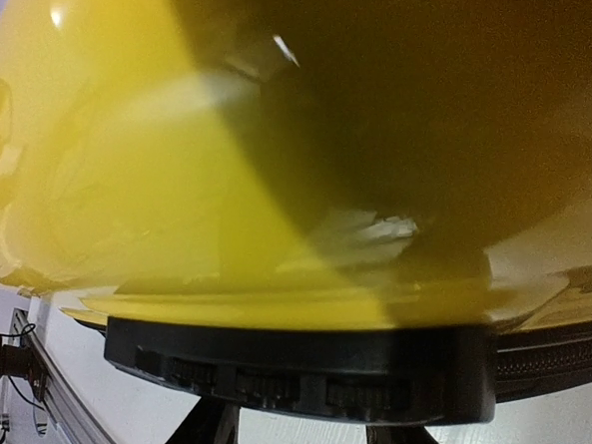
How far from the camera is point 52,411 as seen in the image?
16.48 inches

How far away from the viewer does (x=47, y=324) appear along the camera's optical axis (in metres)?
0.538

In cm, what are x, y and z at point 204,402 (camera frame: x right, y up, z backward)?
(-2.3, -4.5, -7.6)

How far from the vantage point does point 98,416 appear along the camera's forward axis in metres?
0.357

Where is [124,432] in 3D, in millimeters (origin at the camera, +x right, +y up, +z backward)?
(-204, -251, -320)

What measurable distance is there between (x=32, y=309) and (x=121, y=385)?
19.29 inches

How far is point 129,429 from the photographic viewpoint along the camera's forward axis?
1.039ft

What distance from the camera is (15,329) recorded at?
2.059 feet

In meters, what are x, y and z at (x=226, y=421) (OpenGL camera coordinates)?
(-0.018, -0.052, -0.077)

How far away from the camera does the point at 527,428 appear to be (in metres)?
0.141

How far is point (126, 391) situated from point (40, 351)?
345 mm

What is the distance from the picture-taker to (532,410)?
0.144 metres

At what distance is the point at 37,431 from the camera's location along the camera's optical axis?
0.442 metres

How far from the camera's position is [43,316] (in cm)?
56.1
